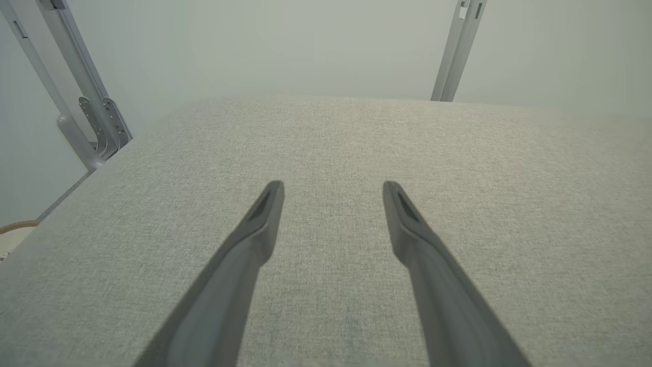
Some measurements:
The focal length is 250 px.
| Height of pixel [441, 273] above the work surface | 108 mm |
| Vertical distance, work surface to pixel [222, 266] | 107 mm |
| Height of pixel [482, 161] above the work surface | 0 mm |
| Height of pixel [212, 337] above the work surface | 105 mm |
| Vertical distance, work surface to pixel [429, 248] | 107 mm |
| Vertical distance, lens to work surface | 172 mm |
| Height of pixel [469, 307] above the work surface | 110 mm |
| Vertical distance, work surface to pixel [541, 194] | 0 mm |
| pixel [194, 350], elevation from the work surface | 107 mm |
